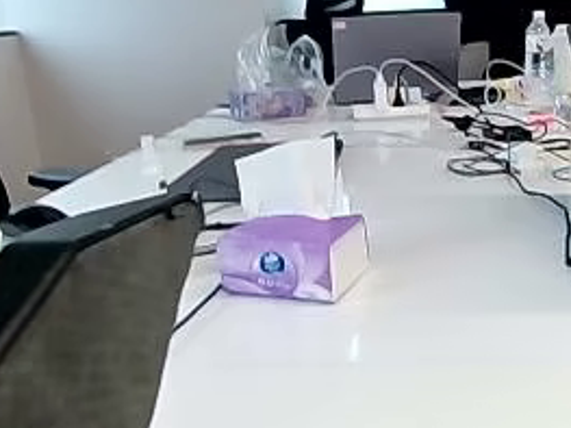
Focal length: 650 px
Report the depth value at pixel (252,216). Approximately 72.3 cm.
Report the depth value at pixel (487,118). Approximately 141.1 cm.
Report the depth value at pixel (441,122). Approximately 143.6 cm.
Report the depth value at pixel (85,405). Approximately 7.7 cm.
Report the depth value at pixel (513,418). Approximately 44.2 cm.
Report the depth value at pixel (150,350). Approximately 9.2 cm.
